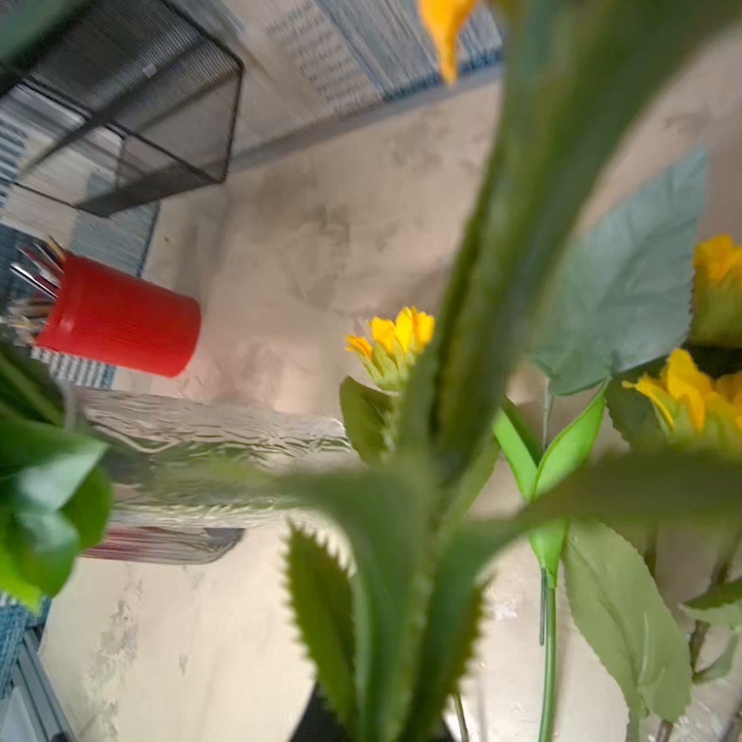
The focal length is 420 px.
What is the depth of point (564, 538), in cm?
22.2
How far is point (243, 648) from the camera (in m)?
0.374
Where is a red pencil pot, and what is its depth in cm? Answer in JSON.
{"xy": [122, 322], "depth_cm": 48.0}
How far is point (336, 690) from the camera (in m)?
0.064
